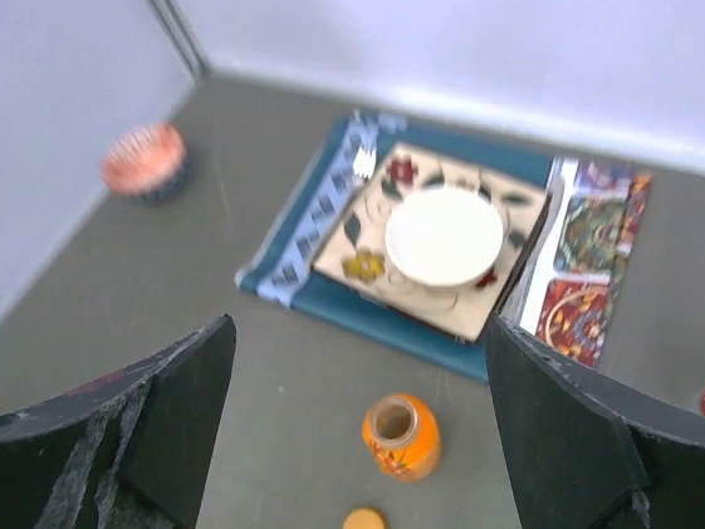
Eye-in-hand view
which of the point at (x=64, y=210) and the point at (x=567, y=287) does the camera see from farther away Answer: The point at (x=64, y=210).
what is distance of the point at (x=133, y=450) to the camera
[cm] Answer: 8.5 centimetres.
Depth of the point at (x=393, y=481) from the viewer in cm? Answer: 45.7 centimetres.
